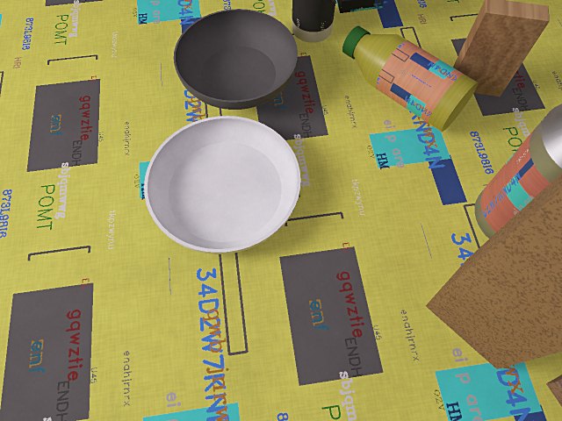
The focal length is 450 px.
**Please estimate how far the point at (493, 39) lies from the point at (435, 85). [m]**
about 0.066 m

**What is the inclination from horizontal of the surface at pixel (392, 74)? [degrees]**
about 57°

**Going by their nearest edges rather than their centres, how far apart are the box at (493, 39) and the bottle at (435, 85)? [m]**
about 0.010 m

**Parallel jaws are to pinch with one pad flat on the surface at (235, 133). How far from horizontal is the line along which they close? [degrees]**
about 50°

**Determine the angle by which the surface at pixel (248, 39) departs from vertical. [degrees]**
about 55°

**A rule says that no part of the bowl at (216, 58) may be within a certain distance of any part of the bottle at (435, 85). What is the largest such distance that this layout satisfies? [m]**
about 0.048 m

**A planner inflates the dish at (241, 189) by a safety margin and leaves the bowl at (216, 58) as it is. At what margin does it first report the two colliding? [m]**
about 0.007 m

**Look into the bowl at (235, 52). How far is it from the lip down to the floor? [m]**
about 0.030 m

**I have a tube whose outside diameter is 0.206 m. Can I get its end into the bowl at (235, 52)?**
nope

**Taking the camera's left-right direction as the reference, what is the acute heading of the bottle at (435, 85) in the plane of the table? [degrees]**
about 42°

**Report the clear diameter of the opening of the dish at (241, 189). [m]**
about 0.134 m

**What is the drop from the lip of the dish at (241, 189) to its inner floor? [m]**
about 0.020 m

